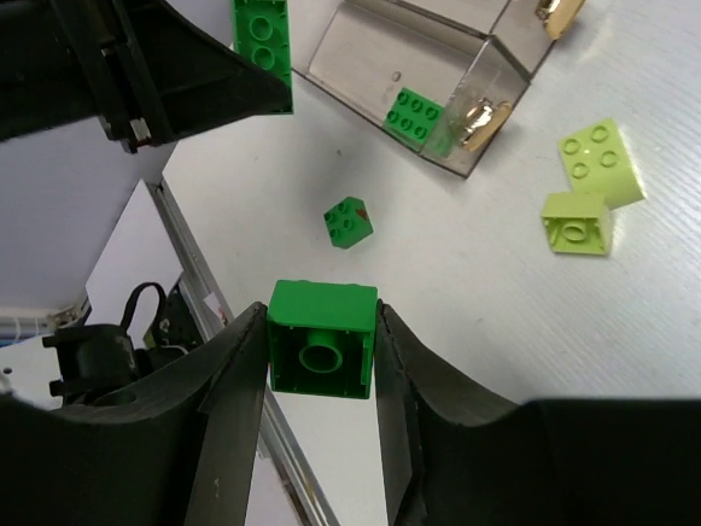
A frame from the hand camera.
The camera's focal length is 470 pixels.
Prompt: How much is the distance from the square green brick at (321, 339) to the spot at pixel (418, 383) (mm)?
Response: distance from the square green brick at (321, 339) to the spot at pixel (418, 383) is roughly 54 millimeters

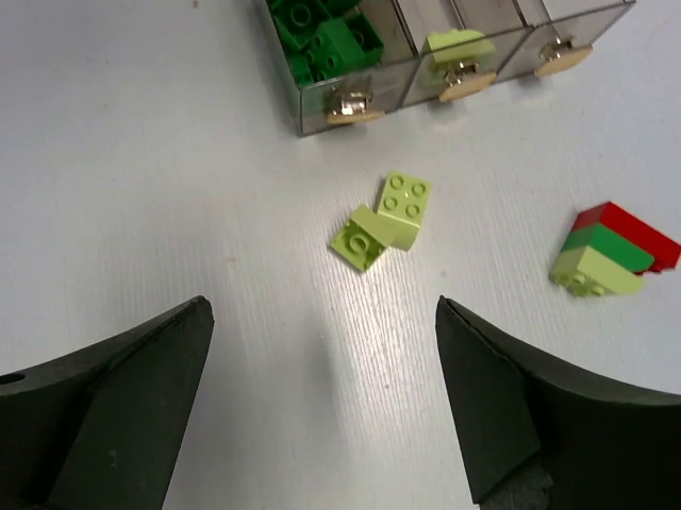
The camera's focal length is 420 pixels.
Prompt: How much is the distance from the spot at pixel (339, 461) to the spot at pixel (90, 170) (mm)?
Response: distance from the spot at pixel (339, 461) to the spot at pixel (90, 170) is roughly 263 millimeters

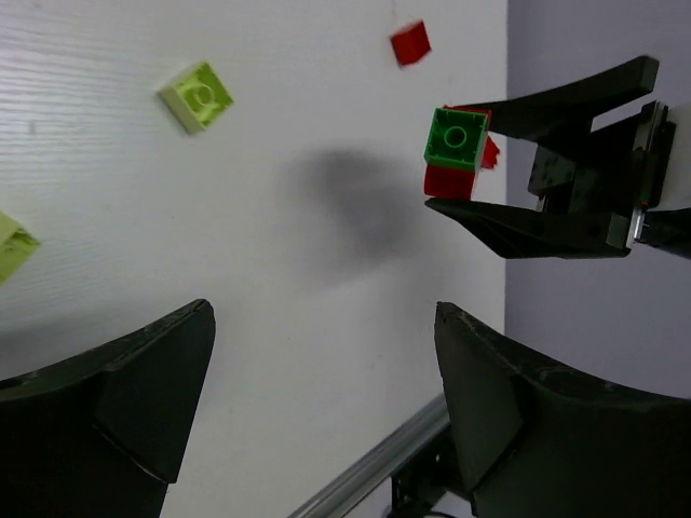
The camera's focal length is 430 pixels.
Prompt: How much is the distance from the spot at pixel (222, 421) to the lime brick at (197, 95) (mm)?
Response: distance from the spot at pixel (222, 421) to the lime brick at (197, 95) is roughly 240 millimeters

